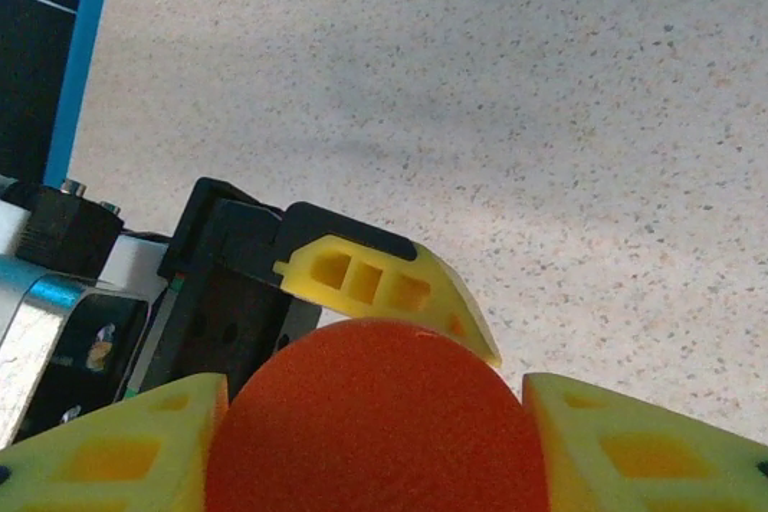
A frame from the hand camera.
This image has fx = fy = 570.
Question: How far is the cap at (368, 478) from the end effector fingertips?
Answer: Straight-line range from the fingertips to the cap at (368, 478): 1.5 cm.

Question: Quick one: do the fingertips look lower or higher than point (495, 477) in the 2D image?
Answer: In the 2D image, the fingertips appear higher than point (495, 477).

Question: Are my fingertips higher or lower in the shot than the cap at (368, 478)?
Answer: In the shot, the fingertips appear higher than the cap at (368, 478).

